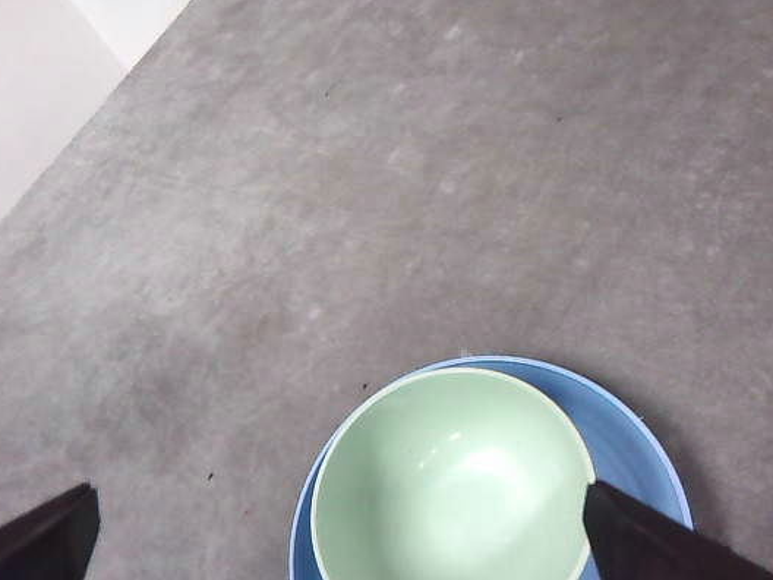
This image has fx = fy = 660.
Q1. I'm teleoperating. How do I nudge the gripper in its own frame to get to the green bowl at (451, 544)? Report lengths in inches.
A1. The end effector reaches the green bowl with its fingertips after moving 2.3 in right, 6.1 in down and 7.4 in forward.

